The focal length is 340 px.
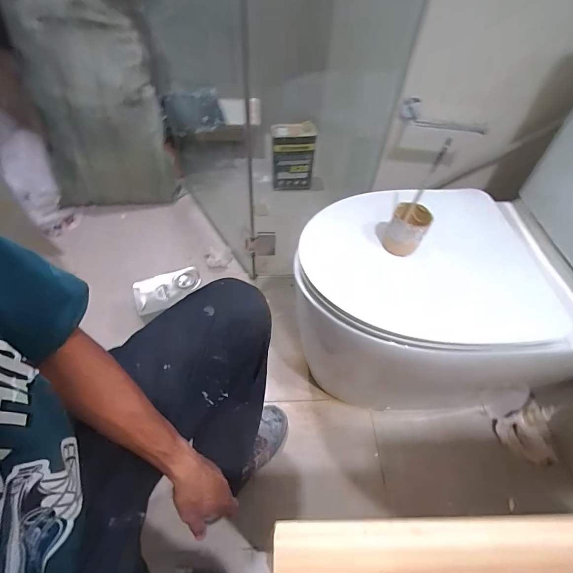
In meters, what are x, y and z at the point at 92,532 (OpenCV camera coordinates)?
(-0.215, 0.274, 0.380)

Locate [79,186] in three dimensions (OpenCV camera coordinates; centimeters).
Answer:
(-83.9, -40.4, 138.3)

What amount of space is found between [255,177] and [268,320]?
114.3cm

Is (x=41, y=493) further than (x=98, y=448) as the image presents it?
No

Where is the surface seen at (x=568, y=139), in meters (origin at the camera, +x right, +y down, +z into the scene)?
(0.510, -0.266, 0.617)

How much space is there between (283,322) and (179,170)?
922 millimetres

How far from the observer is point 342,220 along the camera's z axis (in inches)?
26.90

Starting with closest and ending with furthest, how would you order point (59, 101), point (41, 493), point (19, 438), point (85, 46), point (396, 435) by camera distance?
point (19, 438) → point (41, 493) → point (396, 435) → point (85, 46) → point (59, 101)

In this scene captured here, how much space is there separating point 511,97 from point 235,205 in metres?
1.077

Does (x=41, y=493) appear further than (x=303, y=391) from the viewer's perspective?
No

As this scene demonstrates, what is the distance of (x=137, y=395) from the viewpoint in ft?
1.446

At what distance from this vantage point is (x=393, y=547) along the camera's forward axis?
0.207 m

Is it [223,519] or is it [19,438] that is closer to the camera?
[19,438]

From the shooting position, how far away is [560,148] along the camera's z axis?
63.7 centimetres

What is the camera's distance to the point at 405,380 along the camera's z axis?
0.813 m

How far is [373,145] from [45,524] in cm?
147.8

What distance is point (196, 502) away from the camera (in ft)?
1.575

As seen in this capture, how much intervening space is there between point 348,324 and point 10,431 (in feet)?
1.422

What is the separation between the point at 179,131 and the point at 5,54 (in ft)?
2.095

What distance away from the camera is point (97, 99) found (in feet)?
3.849

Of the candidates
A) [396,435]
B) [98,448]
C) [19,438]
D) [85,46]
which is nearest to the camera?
[19,438]

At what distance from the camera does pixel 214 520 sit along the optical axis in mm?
722

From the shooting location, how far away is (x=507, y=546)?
21.0cm
